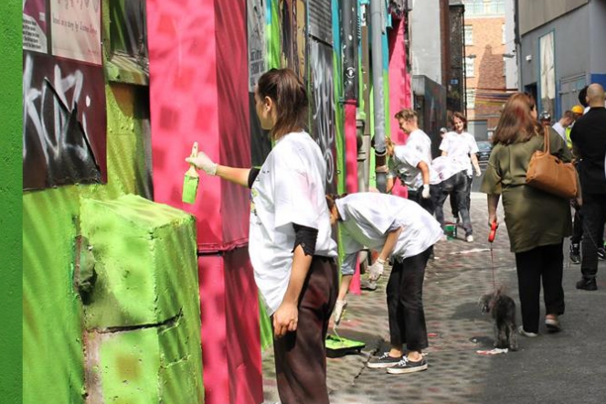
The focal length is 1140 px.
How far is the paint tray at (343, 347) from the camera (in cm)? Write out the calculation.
Endpoints: (325, 347), (365, 343)
Physical size ≈ 30.0 cm
Apparent size = √((365 - 325)² + (347 - 343)²) = 40 px
Depth = focal length × physical size / apparent size = 1140 × 30.0 / 40 = 855.0 cm
